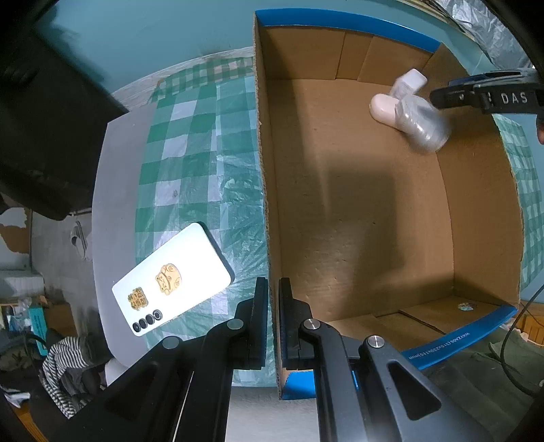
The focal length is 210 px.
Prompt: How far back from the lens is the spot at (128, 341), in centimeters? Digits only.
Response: 21.2

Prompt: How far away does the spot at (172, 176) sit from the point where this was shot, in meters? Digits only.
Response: 0.230

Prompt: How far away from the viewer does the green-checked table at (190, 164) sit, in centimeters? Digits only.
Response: 23.0

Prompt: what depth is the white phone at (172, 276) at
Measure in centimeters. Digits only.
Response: 21.4

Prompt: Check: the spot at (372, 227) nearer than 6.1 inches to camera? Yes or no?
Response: no

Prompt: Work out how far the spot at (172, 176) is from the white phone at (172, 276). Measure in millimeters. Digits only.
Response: 119

